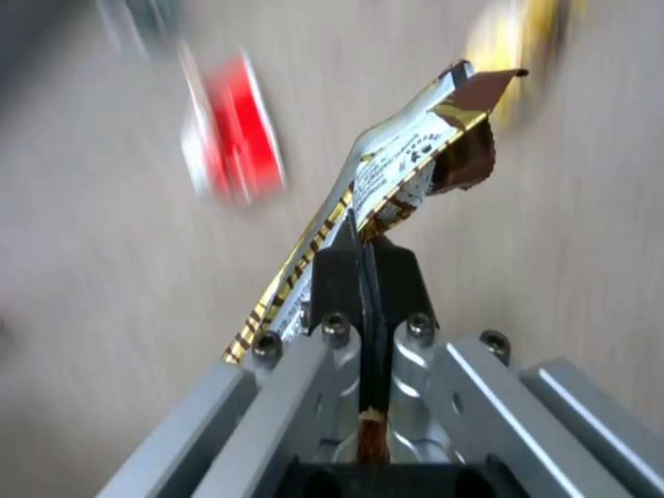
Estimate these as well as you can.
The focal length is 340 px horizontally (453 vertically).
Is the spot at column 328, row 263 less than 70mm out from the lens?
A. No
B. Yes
A
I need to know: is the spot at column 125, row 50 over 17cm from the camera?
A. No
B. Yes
B
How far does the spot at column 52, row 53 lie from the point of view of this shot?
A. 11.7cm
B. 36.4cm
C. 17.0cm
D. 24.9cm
B
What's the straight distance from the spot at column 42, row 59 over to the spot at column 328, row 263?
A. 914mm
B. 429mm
B
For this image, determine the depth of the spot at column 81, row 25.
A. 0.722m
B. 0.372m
B
